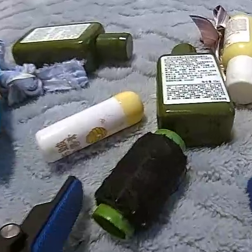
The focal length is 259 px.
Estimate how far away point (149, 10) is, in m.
0.28
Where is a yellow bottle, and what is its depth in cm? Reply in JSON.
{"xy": [240, 52], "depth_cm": 16.8}
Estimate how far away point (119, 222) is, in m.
0.09
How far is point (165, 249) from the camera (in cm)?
9.9
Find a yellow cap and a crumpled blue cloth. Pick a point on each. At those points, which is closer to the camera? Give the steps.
Yellow cap: pixel (130, 108), depth ~ 14.8 cm
Crumpled blue cloth: pixel (46, 81), depth ~ 18.5 cm
Compare the depths: 14.8 < 18.5
Closer to the camera: yellow cap
